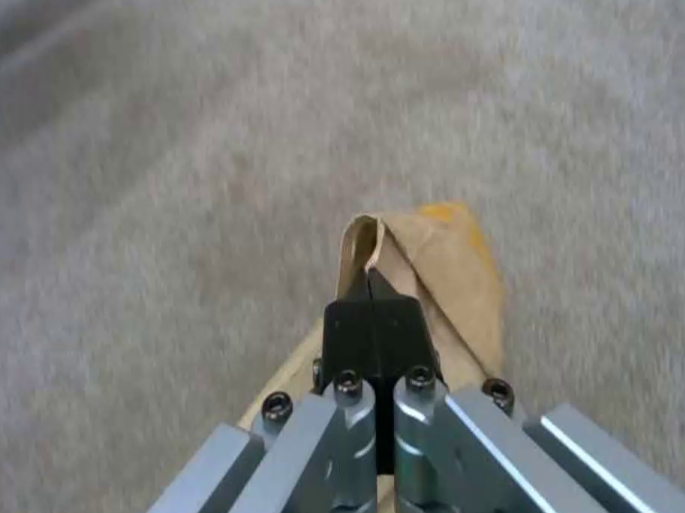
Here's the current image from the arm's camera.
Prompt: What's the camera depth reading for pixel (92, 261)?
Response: 274 mm

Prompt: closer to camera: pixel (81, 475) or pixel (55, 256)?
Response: Pixel (81, 475)

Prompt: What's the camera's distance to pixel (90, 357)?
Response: 240 mm

